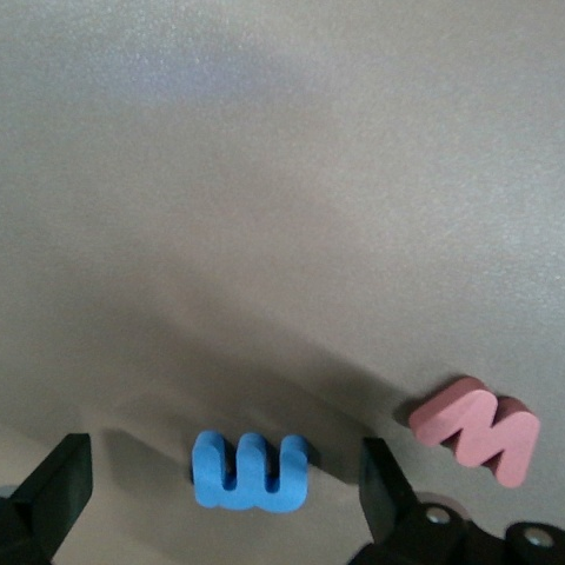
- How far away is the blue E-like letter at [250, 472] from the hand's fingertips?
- Measured at the fingertips, my distance to the blue E-like letter at [250, 472] is 22 mm.
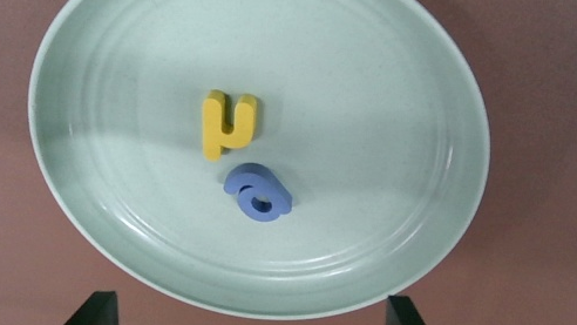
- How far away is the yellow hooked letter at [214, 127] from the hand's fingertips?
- Measured at the fingertips, my distance to the yellow hooked letter at [214, 127] is 84 mm.
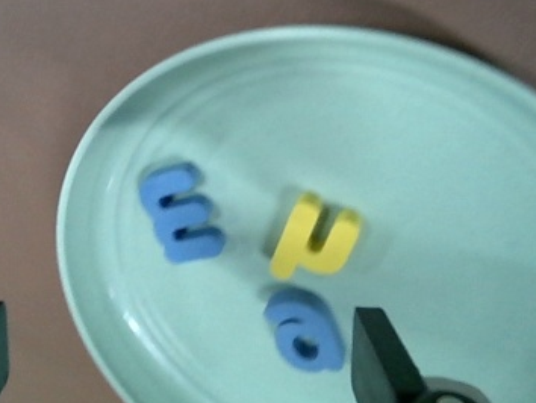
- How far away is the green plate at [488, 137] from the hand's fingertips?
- Measured at the fingertips, my distance to the green plate at [488, 137] is 107 mm.
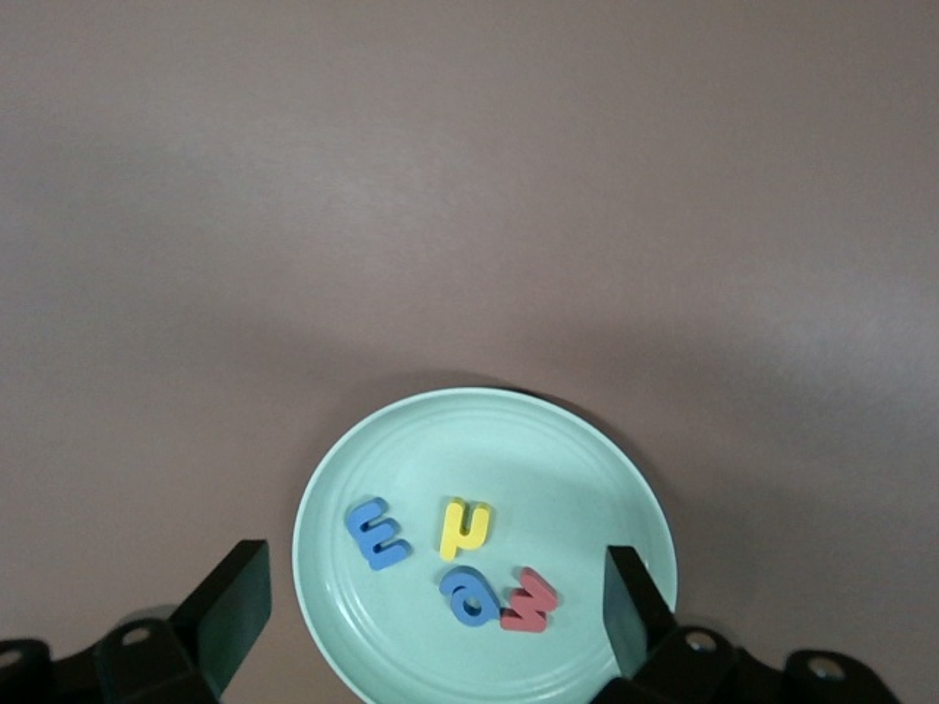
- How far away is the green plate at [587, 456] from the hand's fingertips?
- Measured at the fingertips, my distance to the green plate at [587, 456] is 147 mm.
